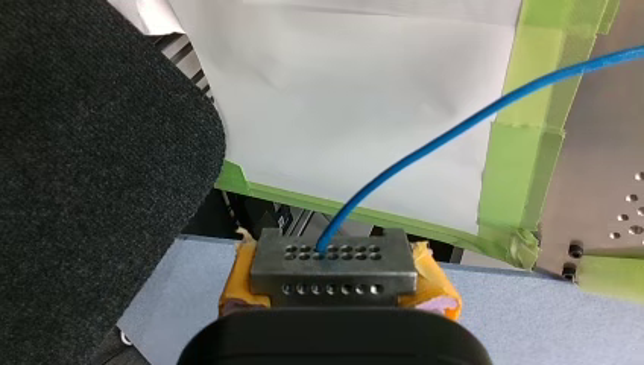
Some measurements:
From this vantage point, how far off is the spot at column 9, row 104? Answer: 32.1 centimeters
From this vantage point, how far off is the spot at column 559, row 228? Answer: 34.3 centimeters
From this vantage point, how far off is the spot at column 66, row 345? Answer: 33.6 centimeters
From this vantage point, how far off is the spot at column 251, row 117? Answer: 41.9 centimeters
